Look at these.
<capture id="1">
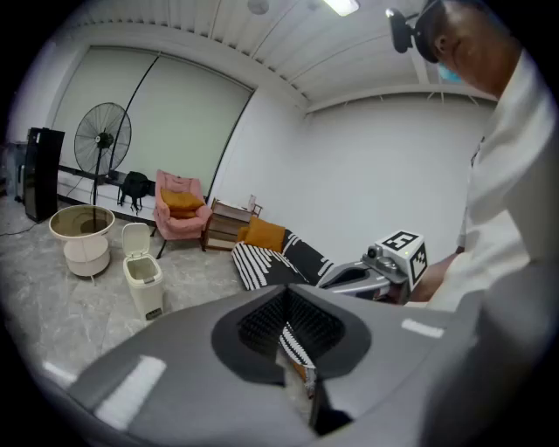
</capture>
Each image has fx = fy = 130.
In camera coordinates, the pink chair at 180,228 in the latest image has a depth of 4.0 feet.
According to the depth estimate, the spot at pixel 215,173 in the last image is 6.5 feet from the camera.
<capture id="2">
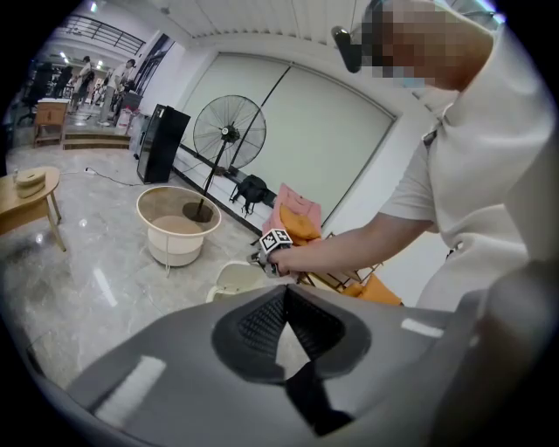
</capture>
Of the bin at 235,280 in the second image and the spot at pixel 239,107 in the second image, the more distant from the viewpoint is the spot at pixel 239,107 in the second image.
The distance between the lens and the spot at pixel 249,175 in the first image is 6.8 feet.
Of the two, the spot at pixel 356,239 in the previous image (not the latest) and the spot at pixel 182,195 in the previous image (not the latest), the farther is the spot at pixel 182,195 in the previous image (not the latest).
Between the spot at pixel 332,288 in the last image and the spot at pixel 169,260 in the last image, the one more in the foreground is the spot at pixel 169,260 in the last image.
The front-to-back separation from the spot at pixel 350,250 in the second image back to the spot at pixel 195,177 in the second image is 5.4 feet.
